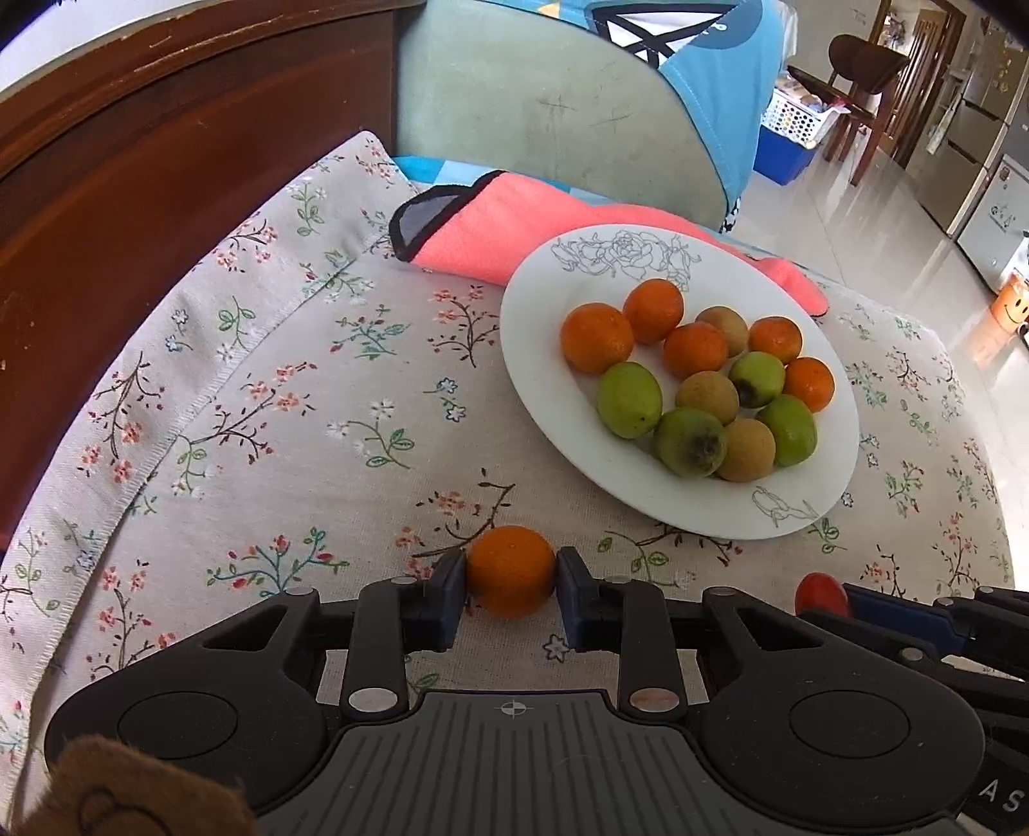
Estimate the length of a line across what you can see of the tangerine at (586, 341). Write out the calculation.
True size ≈ 3.3 cm
Opposite edges: (563, 354), (628, 319)
Apparent size = √((628 - 563)² + (354 - 319)²) = 74 px
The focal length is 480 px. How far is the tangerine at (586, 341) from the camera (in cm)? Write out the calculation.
Depth = focal length × true size / apparent size = 480 × 3.3 / 74 = 21.4 cm
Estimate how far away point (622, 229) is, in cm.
27.3
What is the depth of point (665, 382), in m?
0.23
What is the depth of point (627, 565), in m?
0.18
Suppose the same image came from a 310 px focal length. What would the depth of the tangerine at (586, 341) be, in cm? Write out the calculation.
Depth = focal length × true size / apparent size = 310 × 3.3 / 74 = 13.8 cm
